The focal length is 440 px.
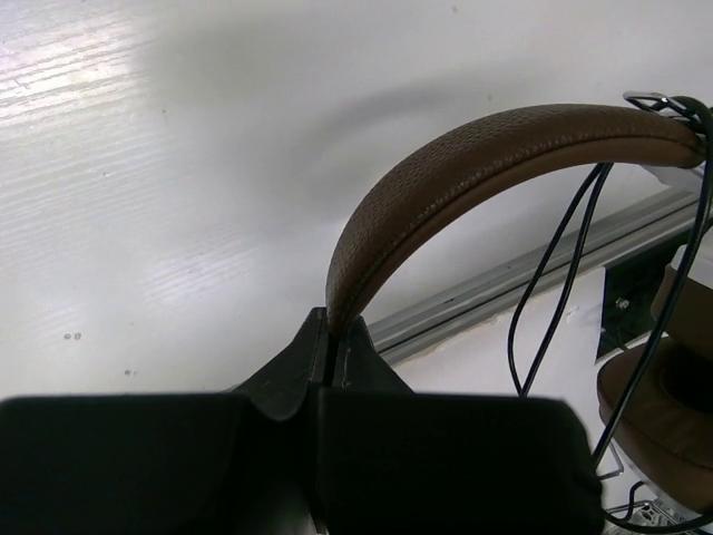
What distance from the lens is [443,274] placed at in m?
0.349

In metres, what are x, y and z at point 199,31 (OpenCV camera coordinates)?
(-0.081, -0.124, 0.224)

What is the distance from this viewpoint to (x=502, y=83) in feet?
0.991

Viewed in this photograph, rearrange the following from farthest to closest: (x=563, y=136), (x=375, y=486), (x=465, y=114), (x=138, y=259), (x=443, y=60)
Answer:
(x=465, y=114), (x=443, y=60), (x=138, y=259), (x=563, y=136), (x=375, y=486)

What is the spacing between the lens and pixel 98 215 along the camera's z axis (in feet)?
0.784

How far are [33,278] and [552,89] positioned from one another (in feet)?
1.179

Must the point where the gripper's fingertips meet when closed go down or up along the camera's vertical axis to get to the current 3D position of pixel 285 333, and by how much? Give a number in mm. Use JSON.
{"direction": "down", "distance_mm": 28}

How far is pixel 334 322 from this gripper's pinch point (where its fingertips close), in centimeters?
3.0

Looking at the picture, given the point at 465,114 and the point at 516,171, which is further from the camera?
the point at 465,114

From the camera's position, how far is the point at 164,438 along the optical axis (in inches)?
1.27

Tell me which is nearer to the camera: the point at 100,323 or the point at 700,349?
the point at 700,349

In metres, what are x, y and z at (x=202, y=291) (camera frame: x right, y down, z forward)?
(-0.098, 0.013, 0.279)

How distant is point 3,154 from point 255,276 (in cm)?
14.5

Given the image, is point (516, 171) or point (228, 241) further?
point (228, 241)

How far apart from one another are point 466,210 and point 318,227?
0.626 ft

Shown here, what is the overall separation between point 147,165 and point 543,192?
0.291m

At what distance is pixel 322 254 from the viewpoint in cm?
30.1

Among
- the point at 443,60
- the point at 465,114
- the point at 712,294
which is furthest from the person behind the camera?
the point at 465,114

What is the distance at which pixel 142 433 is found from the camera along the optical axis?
3.2cm

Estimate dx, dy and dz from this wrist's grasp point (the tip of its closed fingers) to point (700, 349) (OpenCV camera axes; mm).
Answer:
(129, 11, 5)

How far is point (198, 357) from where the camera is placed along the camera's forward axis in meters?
0.296

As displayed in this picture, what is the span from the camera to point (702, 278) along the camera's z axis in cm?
15.8

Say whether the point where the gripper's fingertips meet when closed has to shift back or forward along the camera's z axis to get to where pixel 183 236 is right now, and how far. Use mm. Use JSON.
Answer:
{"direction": "forward", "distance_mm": 111}

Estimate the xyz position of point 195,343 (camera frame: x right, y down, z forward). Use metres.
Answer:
(-0.108, 0.048, 0.291)

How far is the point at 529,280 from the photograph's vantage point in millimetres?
388

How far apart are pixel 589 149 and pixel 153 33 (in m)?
0.213

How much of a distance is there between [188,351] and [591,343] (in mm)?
392
